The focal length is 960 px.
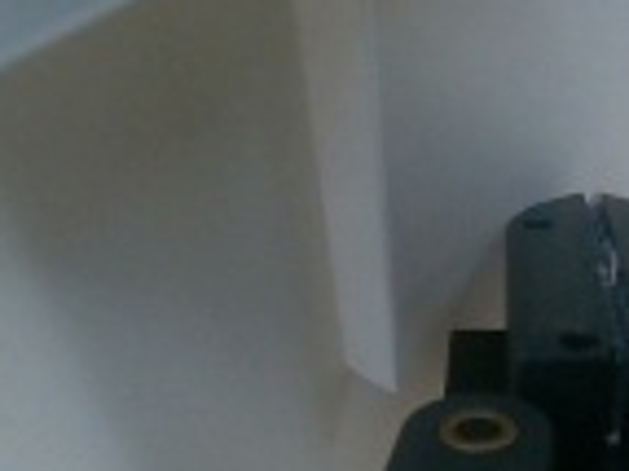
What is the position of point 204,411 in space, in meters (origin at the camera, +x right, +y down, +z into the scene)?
(-0.009, 0.015, 0.085)

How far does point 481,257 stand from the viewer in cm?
9.6

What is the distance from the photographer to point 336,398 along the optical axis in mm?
96

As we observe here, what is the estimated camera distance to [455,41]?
7.7 centimetres

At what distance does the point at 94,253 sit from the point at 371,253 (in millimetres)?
25

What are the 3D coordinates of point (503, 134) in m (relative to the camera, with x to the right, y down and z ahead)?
(0.018, -0.009, 0.087)

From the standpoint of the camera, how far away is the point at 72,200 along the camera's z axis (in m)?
0.066

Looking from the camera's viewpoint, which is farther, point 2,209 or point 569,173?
point 569,173

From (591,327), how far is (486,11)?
0.028m

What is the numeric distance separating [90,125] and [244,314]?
0.079ft

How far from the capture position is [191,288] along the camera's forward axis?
3.01 inches

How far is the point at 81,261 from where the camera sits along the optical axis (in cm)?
6.9

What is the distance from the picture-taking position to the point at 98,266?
2.76 inches

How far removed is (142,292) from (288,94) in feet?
0.060

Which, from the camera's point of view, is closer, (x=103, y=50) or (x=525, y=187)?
(x=103, y=50)

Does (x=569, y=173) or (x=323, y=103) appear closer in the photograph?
(x=323, y=103)

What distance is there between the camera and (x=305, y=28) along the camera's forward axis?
0.072 m

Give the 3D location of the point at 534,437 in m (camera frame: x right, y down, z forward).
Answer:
(0.016, 0.015, 0.069)

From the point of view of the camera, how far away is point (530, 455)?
67mm

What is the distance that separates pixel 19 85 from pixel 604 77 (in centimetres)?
5.8
